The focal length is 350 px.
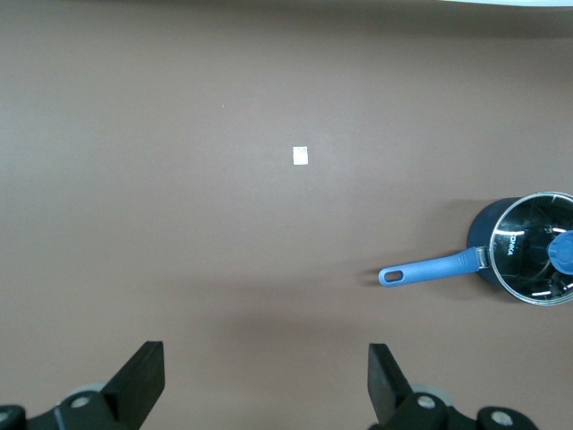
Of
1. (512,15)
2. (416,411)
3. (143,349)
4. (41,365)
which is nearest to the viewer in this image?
(416,411)

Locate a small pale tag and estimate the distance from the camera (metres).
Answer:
(302, 156), 0.603 metres

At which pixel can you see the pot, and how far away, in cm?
[524, 235], 52.1 cm

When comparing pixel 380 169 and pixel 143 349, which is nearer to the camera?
pixel 143 349

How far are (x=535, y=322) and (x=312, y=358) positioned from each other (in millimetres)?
398

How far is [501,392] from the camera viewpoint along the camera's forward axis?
1.996 ft

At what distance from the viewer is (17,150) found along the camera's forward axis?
612 mm

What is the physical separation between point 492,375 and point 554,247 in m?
0.272

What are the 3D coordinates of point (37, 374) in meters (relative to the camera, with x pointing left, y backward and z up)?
(0.460, -0.627, -0.284)

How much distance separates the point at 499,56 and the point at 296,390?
26.74 inches

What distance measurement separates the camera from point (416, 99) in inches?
23.42

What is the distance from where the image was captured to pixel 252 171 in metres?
0.605

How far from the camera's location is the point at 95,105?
0.607 metres

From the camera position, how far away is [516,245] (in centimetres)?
52.1

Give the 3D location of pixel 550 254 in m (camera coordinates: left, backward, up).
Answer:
(-0.364, -0.479, -0.050)

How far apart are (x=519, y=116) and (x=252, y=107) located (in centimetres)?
46.2

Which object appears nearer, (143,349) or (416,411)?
(416,411)

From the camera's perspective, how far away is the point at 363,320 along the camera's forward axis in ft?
2.002

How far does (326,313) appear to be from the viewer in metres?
0.612
